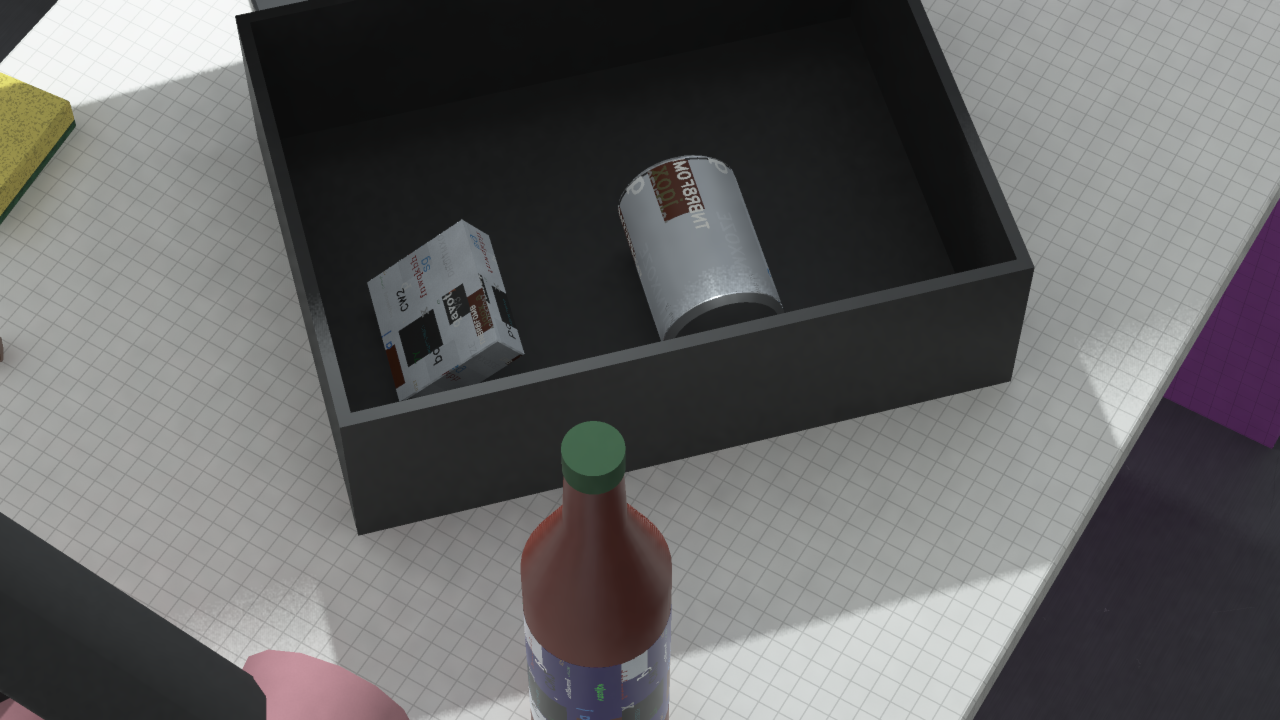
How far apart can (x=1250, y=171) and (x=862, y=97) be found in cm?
24.9

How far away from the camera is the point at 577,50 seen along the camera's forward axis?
70.34 inches

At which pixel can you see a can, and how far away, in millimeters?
(696, 247), 1639 millimeters

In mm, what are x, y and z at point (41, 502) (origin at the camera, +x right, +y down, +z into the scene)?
(-349, 83, 1639)

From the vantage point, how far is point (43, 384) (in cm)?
168.4

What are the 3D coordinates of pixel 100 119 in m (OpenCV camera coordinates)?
(-0.344, -0.153, 1.792)

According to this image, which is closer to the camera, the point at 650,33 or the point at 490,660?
the point at 490,660

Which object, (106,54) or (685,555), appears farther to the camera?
(106,54)

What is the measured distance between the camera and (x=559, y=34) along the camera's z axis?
176.9cm

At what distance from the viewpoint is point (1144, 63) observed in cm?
181.7

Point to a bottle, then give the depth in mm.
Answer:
(597,594), 1371 mm

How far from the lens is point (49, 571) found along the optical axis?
1290 mm

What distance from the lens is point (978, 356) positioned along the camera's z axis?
1.65 m

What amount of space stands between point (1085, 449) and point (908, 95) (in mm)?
250

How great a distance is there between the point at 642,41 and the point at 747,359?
30.1 centimetres

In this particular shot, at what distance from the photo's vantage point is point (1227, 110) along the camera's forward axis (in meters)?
1.80

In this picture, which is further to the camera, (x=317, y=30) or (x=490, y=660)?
(x=317, y=30)

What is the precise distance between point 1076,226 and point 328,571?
512 millimetres

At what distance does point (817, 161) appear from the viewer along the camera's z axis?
1.77 meters
